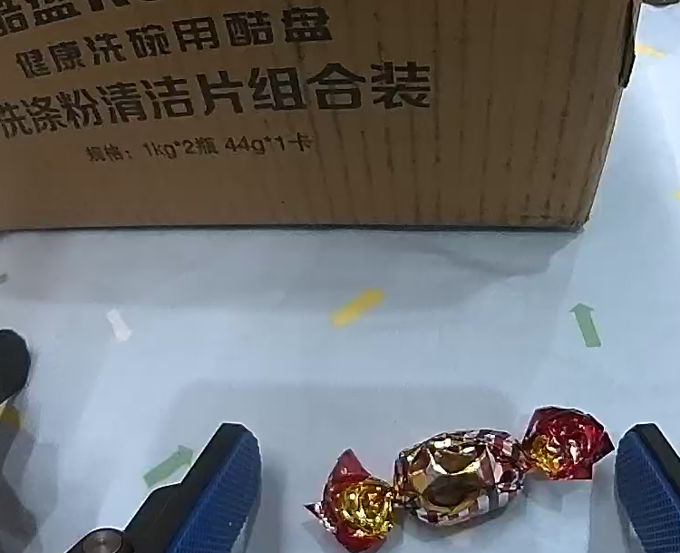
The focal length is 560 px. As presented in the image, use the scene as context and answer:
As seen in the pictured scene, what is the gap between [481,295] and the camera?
0.149m

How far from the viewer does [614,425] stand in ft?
0.390

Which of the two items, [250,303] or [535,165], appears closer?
[535,165]

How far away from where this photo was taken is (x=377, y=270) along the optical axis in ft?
0.523

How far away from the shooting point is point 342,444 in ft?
0.425

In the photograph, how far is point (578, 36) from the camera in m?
0.105

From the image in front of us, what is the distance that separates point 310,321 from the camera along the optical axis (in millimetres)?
152

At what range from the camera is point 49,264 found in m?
0.185

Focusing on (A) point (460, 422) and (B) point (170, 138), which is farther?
(B) point (170, 138)

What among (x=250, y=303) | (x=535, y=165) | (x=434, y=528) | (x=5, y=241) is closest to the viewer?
(x=434, y=528)

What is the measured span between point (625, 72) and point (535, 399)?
81 mm

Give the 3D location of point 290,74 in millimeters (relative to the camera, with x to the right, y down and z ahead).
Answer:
(-13, -47, 126)

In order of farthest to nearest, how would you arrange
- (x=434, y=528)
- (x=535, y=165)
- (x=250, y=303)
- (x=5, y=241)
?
(x=5, y=241) > (x=250, y=303) > (x=535, y=165) > (x=434, y=528)

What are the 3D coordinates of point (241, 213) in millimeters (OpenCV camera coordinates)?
(-31, -19, 170)

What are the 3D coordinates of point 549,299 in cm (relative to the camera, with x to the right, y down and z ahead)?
(5.7, 0.6, 14.4)

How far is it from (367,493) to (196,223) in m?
0.105

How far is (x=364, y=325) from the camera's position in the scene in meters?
0.149

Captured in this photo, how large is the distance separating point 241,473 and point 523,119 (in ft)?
0.340

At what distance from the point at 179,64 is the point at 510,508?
130 mm

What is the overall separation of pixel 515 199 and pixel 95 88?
0.120 metres

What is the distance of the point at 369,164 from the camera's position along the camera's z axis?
0.482ft

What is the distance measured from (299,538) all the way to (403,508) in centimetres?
2.5

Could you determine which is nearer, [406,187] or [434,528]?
[434,528]
